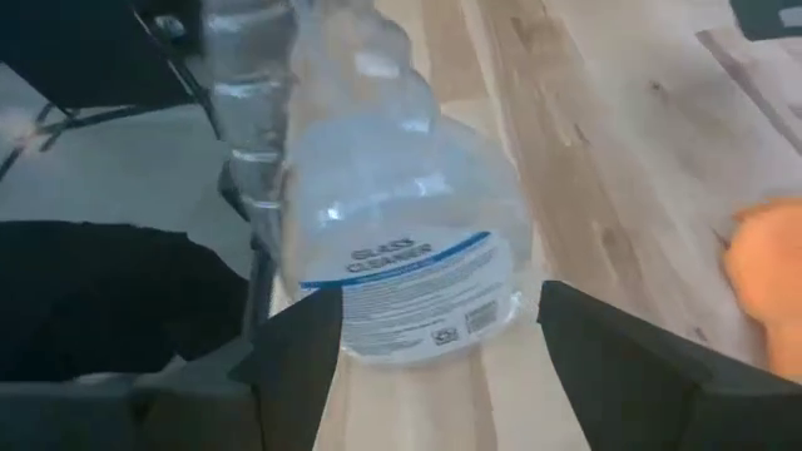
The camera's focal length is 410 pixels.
What's the left-right separation from the fingertips to the orange microfiber cloth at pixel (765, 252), in centimeters? -> 19.1 cm right.
fingertips to the orange microfiber cloth, forward component along the tool axis only, in centimeters? -> Approximately 11.1 cm.
